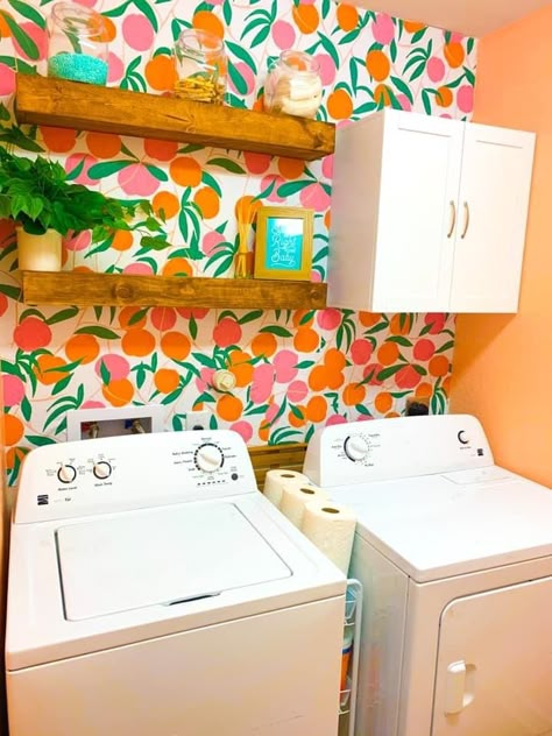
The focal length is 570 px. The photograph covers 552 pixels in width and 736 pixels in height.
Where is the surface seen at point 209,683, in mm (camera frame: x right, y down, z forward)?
(-135, 633, 1153)

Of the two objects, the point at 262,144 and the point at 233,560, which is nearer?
the point at 233,560

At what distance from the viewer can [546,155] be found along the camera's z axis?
1845 millimetres

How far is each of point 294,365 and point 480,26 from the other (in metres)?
1.33

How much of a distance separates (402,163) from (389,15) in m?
0.63

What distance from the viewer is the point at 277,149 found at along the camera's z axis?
174cm

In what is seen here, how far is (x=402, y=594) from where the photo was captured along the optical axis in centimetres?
139

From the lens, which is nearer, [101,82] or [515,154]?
[101,82]

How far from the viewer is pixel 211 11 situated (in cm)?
170

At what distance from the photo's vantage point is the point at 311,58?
1775 mm

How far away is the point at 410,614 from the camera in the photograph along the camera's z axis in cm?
136

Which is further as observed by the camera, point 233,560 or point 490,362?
point 490,362

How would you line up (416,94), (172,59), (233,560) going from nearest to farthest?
(233,560) < (172,59) < (416,94)

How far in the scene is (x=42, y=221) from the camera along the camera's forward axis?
1.41 metres

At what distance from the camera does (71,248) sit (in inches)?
65.0

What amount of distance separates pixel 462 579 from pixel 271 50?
63.9 inches

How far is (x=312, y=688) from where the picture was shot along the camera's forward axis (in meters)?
1.26

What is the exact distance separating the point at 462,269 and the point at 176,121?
98 centimetres

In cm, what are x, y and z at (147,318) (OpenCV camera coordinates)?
(-40, -15, 178)

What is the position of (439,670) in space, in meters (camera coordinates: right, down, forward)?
(0.40, 0.74, 1.40)

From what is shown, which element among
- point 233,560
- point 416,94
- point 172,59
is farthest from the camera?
point 416,94

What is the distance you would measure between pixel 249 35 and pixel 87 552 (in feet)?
5.09

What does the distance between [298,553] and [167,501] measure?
17.4 inches
